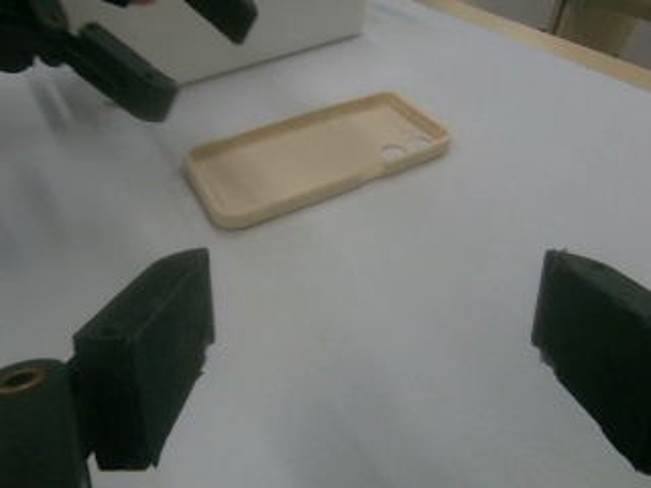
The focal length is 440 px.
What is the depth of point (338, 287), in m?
0.220
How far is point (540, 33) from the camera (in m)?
0.501
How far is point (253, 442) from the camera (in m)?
0.168
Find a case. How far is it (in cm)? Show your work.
Location: (310, 157)
Endpoints: (195, 196), (431, 117)
Span in pixels = sqrt((431 - 195)**2 + (196 - 117)**2) = 249 px
Physical span ~ 17.3 cm
Depth = focal length * physical span / span in pixels = 440 * 17.3 / 249 = 30.6 cm
